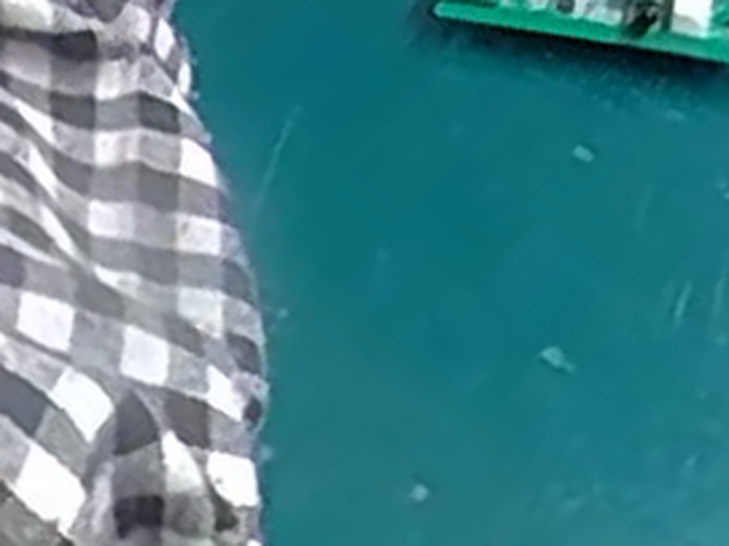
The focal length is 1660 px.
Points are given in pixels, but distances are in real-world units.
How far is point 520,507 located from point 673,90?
116mm

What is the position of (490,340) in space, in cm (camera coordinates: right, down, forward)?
(2.2, 1.2, 28.6)

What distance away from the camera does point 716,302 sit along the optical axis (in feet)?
0.980

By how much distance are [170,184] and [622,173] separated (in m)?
0.122

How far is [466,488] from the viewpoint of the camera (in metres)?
0.262

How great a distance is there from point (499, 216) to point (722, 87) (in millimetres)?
61

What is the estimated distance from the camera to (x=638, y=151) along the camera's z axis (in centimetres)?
32.7

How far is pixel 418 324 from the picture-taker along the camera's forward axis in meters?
0.291

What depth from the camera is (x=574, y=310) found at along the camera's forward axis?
0.292 meters

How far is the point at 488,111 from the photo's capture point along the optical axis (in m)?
0.337

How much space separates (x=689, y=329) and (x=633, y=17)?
0.264ft

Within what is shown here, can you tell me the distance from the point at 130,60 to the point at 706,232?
5.01 inches

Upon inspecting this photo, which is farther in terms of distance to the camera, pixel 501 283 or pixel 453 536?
pixel 501 283

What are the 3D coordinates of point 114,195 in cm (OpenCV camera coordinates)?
(-3.4, -1.1, 22.5)

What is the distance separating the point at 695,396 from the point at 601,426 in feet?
0.061

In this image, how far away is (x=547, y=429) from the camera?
0.900 ft

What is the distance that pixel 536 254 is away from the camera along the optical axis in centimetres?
30.4

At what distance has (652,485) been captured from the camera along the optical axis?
0.874 feet

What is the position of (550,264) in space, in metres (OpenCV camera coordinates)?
(0.034, -0.001, 0.301)
